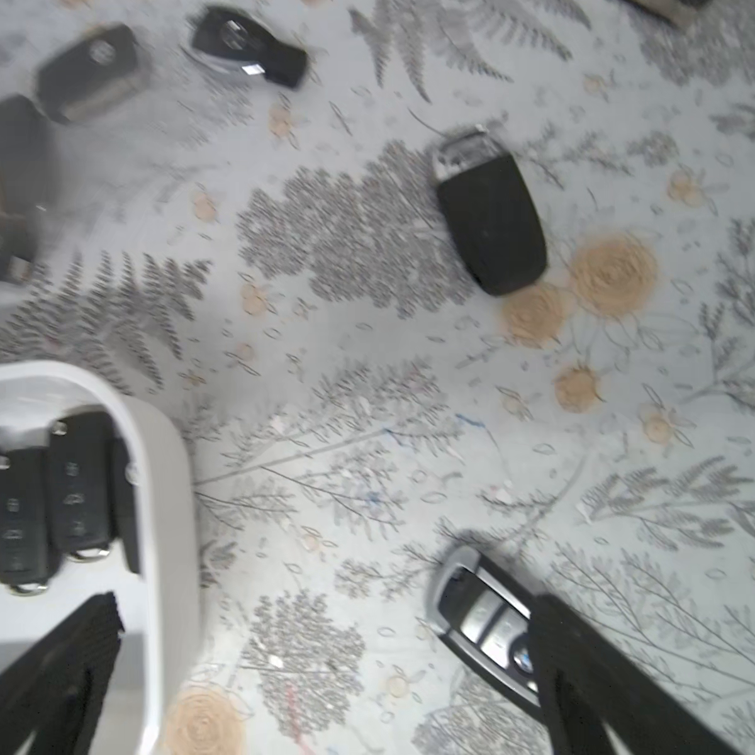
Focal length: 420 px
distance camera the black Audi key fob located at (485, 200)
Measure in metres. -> About 0.204m from the camera.
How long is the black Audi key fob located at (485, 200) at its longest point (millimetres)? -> 77mm, roughly.
